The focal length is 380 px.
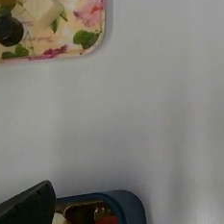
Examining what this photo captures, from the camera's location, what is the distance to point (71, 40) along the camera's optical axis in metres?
0.36

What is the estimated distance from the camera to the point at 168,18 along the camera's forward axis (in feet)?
1.11

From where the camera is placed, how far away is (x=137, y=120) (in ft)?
1.09

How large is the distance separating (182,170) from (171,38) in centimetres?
11.6

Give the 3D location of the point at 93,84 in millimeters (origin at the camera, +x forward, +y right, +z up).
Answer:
(352, -16, 25)

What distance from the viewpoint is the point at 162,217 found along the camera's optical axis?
311 mm

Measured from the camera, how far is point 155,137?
0.32 m

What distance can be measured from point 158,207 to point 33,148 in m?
0.13

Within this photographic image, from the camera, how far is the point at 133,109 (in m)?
0.34

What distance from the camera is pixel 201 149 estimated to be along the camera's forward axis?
0.31 metres

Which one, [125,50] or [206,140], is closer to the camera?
[206,140]

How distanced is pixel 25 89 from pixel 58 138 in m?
0.06

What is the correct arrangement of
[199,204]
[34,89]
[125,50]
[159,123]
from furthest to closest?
[34,89]
[125,50]
[159,123]
[199,204]

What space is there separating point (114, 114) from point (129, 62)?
0.05 metres

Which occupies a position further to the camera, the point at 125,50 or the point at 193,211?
the point at 125,50

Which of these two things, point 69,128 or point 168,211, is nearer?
point 168,211

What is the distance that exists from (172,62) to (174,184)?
0.347 ft

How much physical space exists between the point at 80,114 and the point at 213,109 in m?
0.12

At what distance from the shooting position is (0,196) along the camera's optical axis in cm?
36.8

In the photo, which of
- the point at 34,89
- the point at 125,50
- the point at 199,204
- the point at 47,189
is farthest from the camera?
the point at 34,89

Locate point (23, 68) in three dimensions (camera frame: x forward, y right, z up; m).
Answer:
(0.381, -0.082, 0.040)

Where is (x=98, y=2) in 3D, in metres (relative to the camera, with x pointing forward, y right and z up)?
(0.361, -0.011, 0.100)

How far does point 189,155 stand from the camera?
1.021 ft
